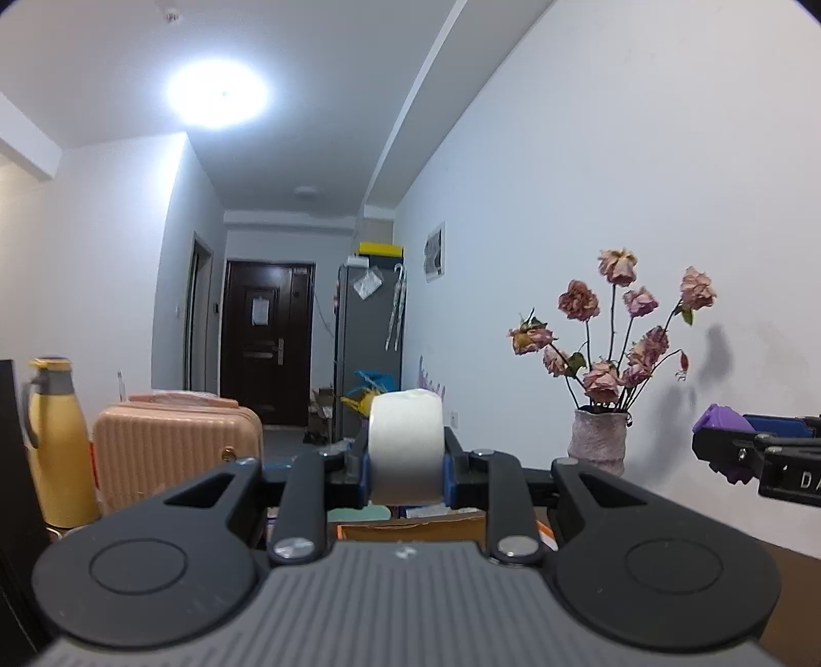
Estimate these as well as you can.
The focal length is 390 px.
Write the position of the white roll relative to the camera as x, y, z, in centimeters, using the axes x right, y down, z forward.
Answer: -0.1, 2.7, 11.9
